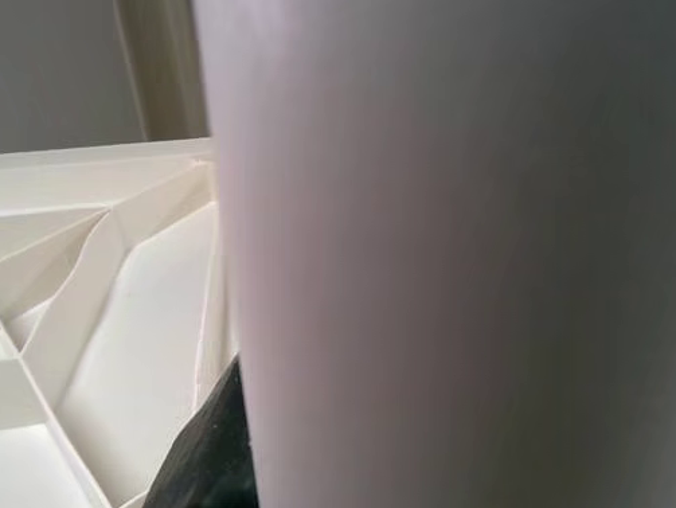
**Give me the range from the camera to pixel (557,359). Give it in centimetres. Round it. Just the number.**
5

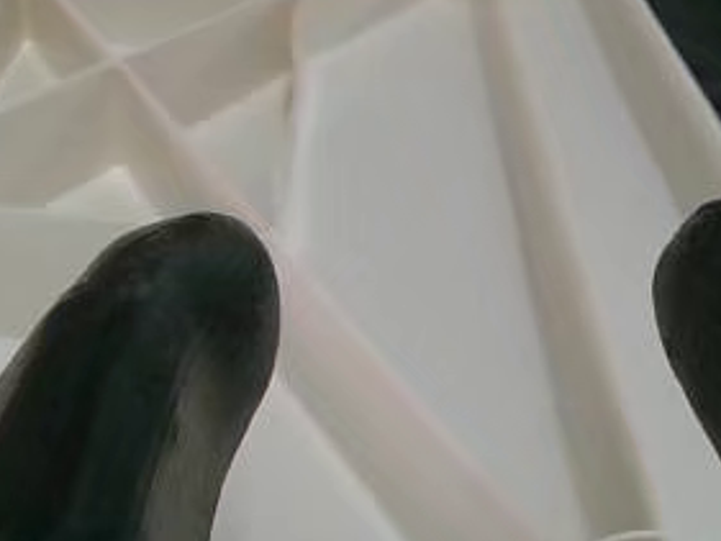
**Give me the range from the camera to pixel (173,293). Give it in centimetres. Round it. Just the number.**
8

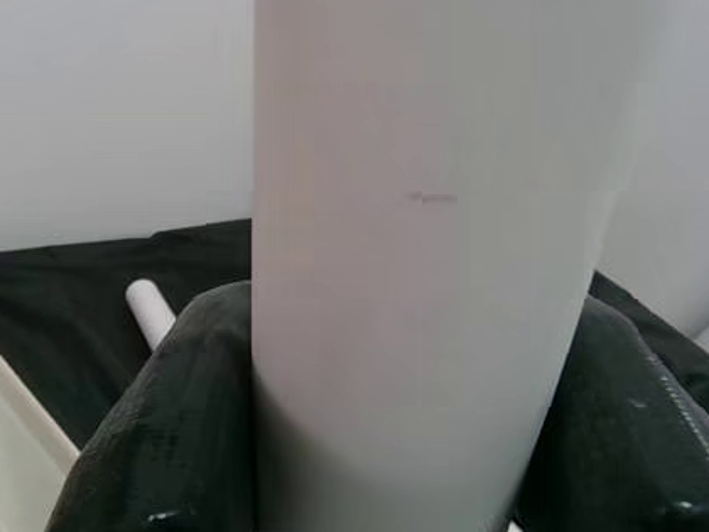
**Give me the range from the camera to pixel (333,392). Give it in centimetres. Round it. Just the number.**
6

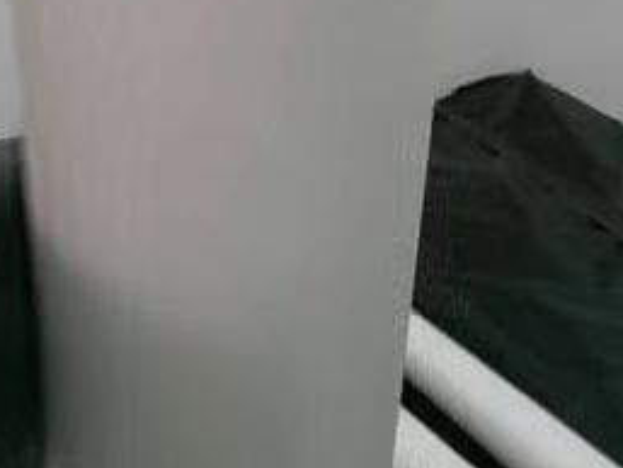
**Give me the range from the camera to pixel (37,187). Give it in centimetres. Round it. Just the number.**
8

